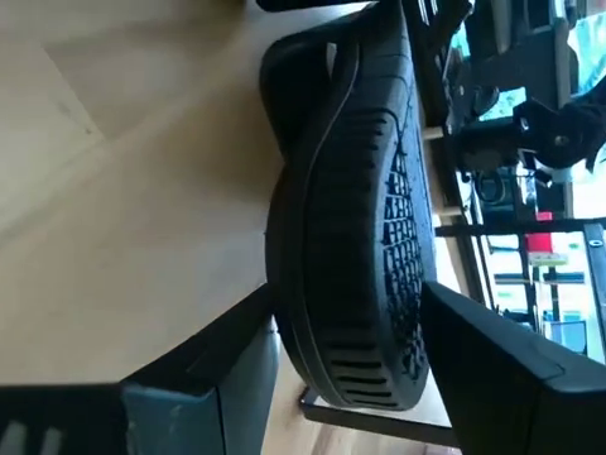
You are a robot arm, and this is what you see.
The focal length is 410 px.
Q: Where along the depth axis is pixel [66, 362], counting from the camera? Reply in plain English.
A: Maybe 11.3 centimetres.
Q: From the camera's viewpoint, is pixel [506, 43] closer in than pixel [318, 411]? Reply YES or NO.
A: NO
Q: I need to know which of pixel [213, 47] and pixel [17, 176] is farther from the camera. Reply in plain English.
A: Pixel [213, 47] is farther.
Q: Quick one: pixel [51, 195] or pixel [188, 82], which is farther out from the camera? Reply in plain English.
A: Pixel [188, 82] is farther.
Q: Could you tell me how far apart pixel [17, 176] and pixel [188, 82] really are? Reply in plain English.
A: ~7.3 centimetres
